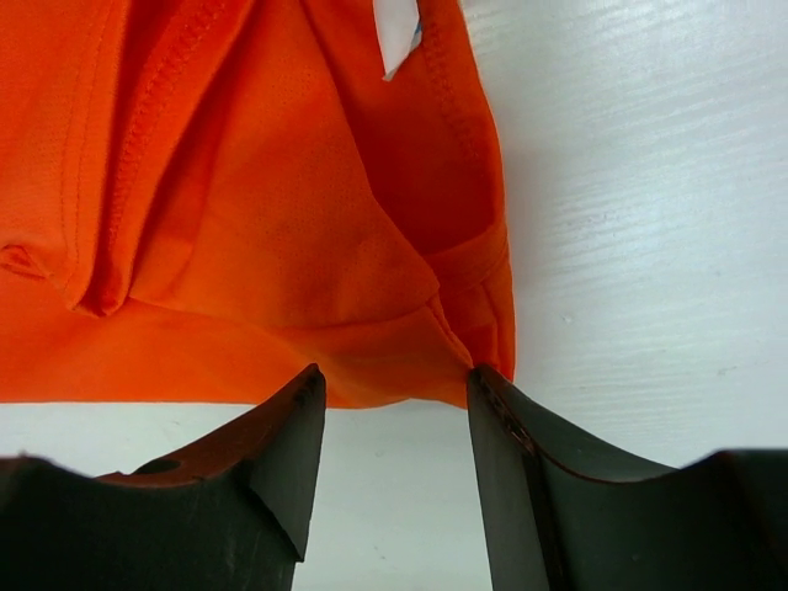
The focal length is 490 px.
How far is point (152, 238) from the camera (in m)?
0.158
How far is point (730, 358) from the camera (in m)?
0.162
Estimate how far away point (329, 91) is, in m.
0.127
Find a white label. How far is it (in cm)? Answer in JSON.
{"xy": [395, 38], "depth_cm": 12.1}
